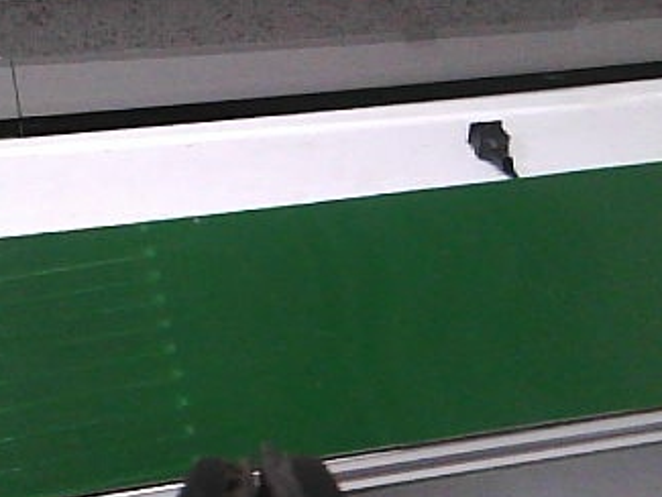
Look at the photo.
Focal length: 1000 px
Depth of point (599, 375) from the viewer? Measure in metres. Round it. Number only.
0.41

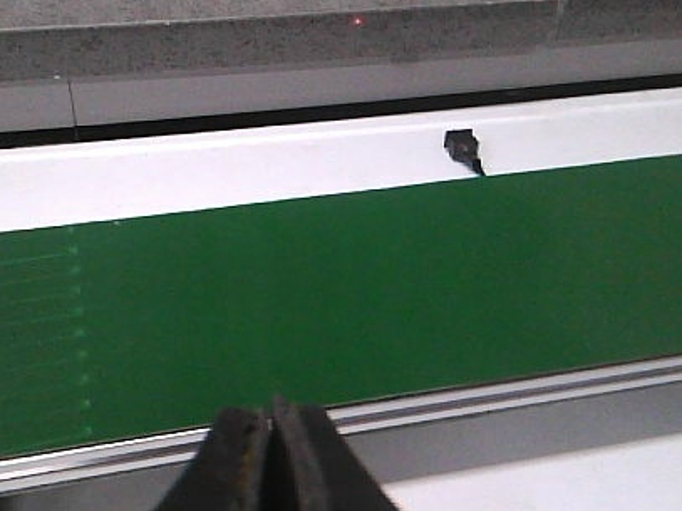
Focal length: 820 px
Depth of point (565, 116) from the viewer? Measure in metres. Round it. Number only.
0.70

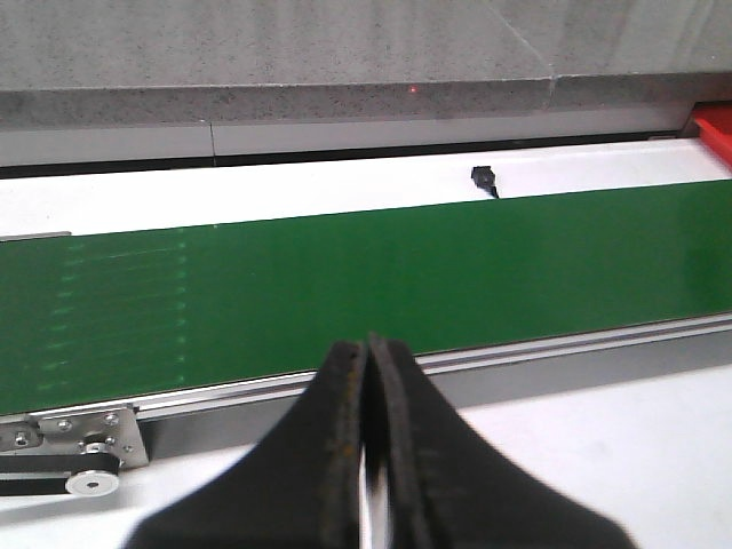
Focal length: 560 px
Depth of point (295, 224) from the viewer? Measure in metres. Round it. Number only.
0.44

